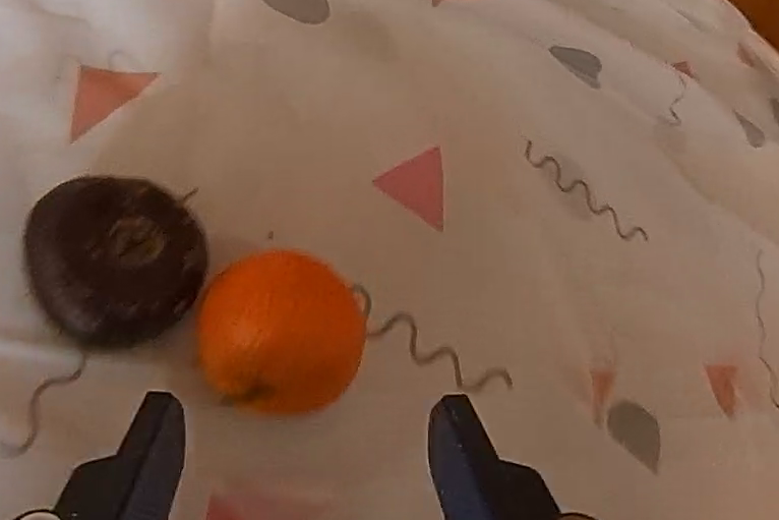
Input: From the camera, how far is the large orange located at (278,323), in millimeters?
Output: 132 millimeters
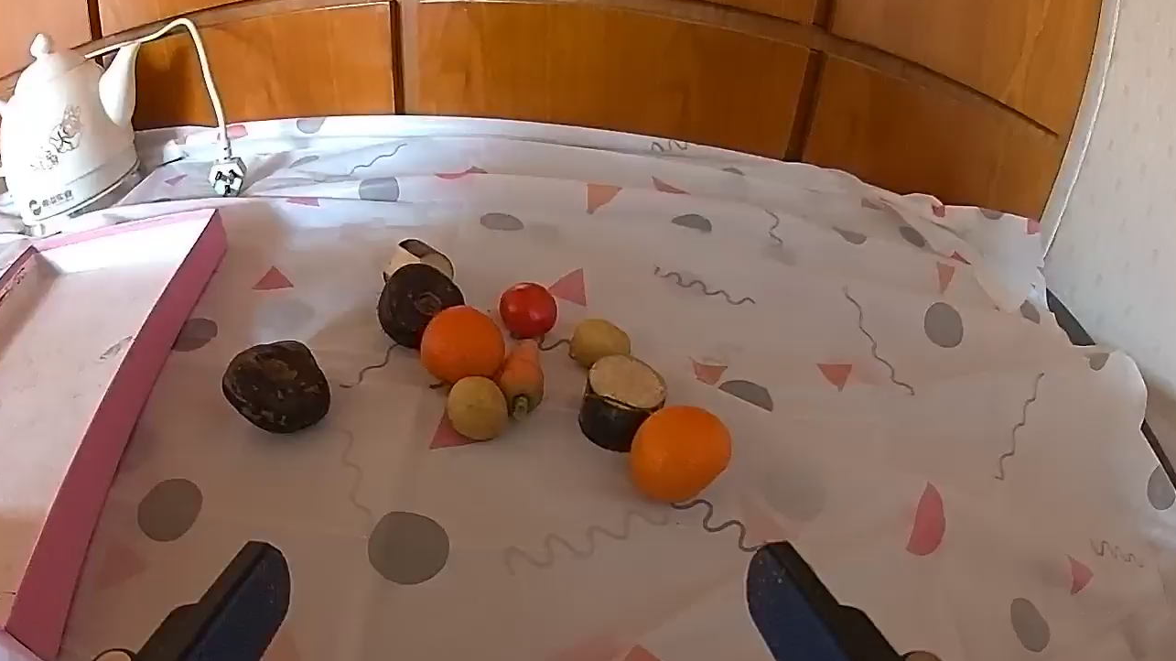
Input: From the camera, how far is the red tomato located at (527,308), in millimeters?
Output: 287 millimeters
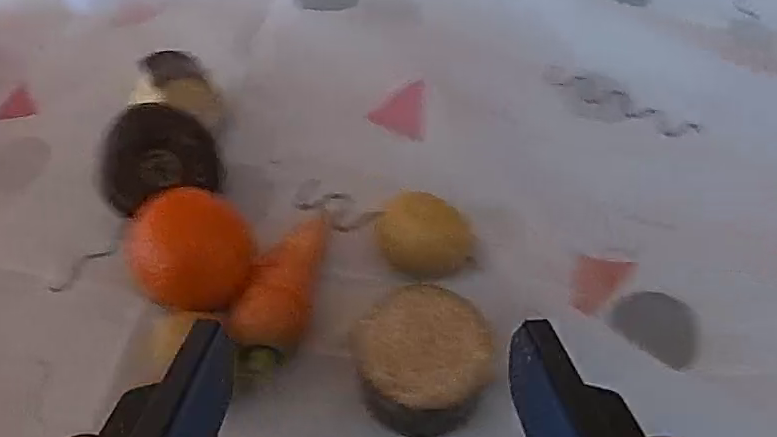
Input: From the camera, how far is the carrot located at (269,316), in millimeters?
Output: 164 millimeters
